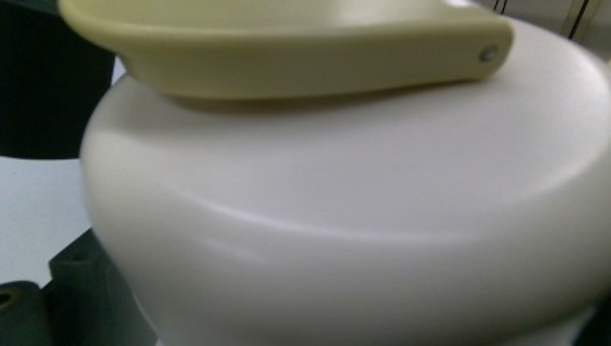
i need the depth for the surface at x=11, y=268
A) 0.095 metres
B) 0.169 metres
B
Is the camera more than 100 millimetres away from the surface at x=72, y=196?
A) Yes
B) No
A
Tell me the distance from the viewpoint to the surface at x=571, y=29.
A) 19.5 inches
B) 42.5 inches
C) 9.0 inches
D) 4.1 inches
B
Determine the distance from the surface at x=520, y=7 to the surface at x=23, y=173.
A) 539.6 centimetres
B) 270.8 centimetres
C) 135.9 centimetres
C
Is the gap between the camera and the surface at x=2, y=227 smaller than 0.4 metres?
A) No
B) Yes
B
